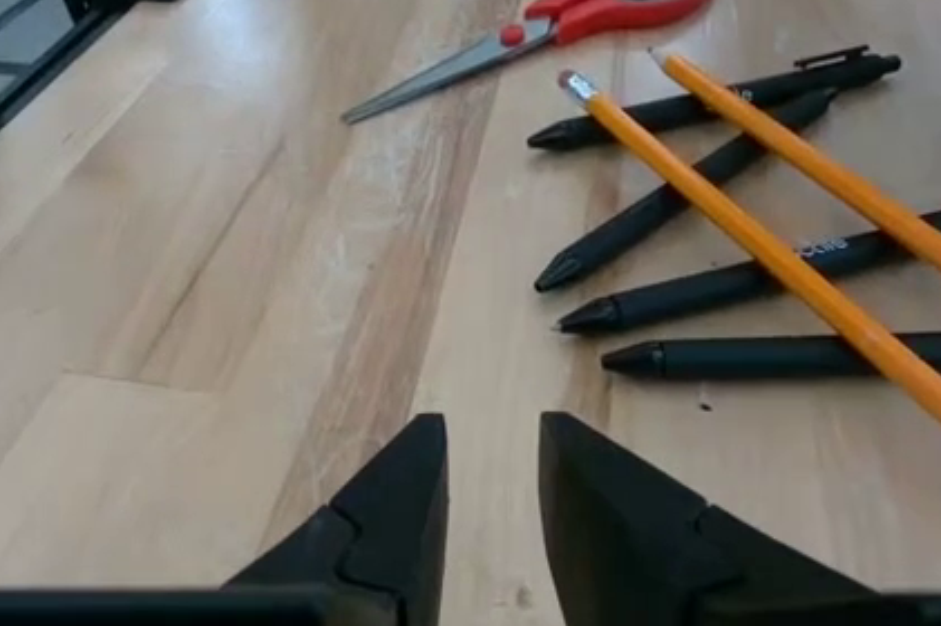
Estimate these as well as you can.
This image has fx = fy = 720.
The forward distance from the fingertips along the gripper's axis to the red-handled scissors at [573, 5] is 23 cm.
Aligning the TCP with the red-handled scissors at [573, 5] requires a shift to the right.
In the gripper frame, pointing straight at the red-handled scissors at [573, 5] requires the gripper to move up.
